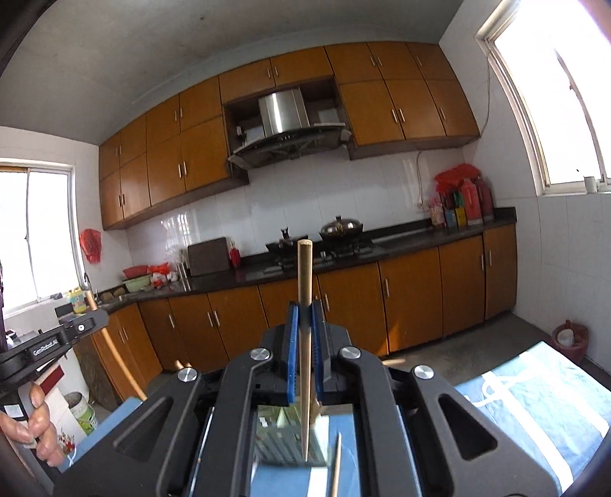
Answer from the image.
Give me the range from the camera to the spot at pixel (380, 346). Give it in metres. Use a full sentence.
The distance between the lens and the spot at pixel (380, 346) is 1.43 meters.

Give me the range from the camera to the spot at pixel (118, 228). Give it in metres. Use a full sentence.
The distance between the lens and the spot at pixel (118, 228) is 1.98 meters.

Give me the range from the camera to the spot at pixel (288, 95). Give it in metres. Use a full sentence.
The distance between the lens and the spot at pixel (288, 95) is 1.54 meters.

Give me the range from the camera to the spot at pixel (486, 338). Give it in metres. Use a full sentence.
The distance between the lens and the spot at pixel (486, 338) is 1.21 meters.

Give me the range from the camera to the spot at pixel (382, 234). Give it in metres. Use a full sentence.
The distance between the lens and the spot at pixel (382, 234) is 1.88 meters.

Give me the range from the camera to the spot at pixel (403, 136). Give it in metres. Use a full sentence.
The distance between the lens and the spot at pixel (403, 136) is 1.45 meters.

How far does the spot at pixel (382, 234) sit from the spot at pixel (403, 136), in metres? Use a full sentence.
The actual distance between the spot at pixel (403, 136) and the spot at pixel (382, 234) is close to 0.81 meters.

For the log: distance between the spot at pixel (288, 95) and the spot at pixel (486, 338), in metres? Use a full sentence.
The distance of the spot at pixel (288, 95) from the spot at pixel (486, 338) is about 2.33 meters.

